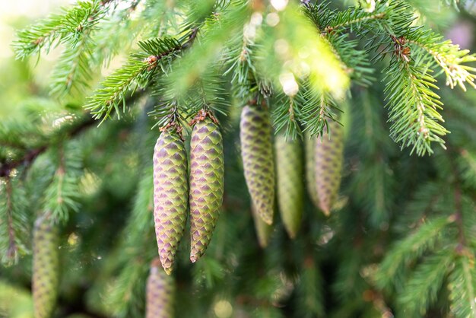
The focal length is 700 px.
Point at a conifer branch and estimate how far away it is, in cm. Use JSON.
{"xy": [413, 103], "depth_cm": 52.7}
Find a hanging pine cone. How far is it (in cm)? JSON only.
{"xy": [204, 182], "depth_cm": 53.0}
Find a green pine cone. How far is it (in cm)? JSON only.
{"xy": [169, 195], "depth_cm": 53.5}
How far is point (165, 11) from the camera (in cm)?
58.7
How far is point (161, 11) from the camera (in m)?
0.585
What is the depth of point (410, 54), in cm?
52.5
